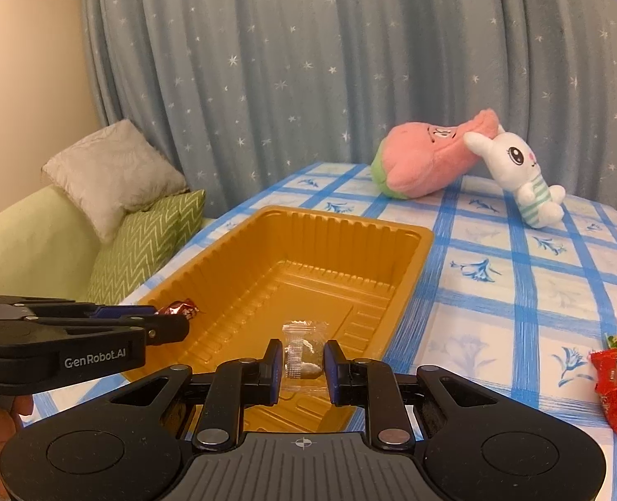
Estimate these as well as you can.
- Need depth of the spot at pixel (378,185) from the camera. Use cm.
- Roughly 53.5 cm from the viewpoint.
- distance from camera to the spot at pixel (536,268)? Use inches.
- Looks like 12.4 in.
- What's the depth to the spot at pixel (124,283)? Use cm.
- Roughly 77.9 cm.
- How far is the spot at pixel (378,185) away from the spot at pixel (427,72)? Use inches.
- Around 15.1 in.
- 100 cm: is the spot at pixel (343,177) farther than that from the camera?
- no
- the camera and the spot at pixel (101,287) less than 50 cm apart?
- no
